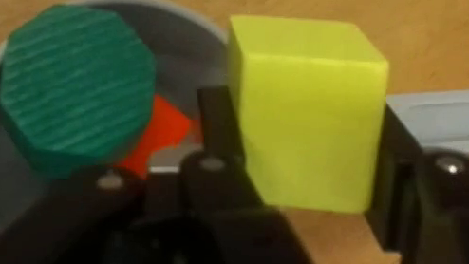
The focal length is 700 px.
How wide is the yellow-green block at [308, 68], so I know how far to open the claw?
3.1cm

The yellow-green block at [308, 68] — how long is it?
4.3cm

Can you tell how far the yellow-green block at [308, 68] is from the camera?
14.2cm

